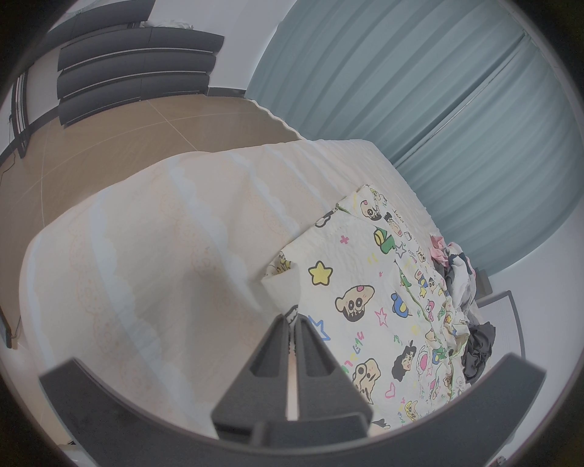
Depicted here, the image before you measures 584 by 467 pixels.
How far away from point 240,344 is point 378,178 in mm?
580

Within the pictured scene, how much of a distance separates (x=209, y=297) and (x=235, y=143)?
1.072m

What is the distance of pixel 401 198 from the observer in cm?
54.0

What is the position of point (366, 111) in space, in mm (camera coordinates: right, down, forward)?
(606, -982, 996)

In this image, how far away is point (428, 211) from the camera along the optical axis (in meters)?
1.121

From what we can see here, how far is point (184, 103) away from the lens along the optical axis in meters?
0.866

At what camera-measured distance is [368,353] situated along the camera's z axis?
0.118 metres

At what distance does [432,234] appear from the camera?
2.092 feet

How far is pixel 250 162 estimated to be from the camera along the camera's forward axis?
0.616ft

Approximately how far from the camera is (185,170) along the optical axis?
5.17 inches

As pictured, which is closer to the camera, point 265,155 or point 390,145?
point 265,155

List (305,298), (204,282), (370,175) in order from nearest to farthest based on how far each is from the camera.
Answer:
(204,282) < (305,298) < (370,175)

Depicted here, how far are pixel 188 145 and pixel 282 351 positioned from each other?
0.996 meters

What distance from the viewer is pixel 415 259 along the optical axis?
31.0 centimetres

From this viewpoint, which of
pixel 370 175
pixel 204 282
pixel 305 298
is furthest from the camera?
pixel 370 175

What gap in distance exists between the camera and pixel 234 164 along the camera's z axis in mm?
171

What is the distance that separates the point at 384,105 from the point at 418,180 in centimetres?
66.1

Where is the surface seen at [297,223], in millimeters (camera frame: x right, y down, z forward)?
(7, -10, 169)

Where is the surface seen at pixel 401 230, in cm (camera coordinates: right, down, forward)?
(26.6, -0.6, 33.2)

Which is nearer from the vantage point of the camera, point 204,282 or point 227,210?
point 204,282

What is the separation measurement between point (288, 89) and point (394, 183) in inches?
53.69

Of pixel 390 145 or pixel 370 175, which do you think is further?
pixel 390 145

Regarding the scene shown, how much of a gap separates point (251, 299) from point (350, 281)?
95 mm
